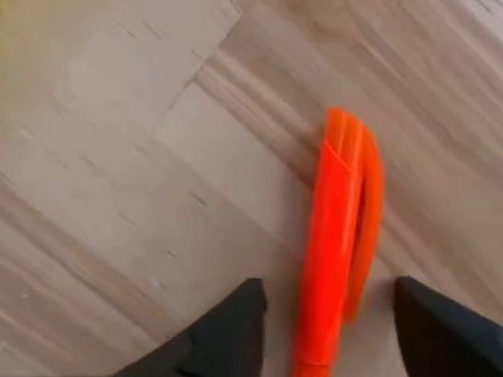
Looking at the wrist feed, should the fingers be moved up or down to point at the orange pen at (x=329, y=266)? Answer: Up.
How far must I translate sideways so my jaws align with the orange pen at (x=329, y=266)? [inches] Answer: Left: 0.1in.
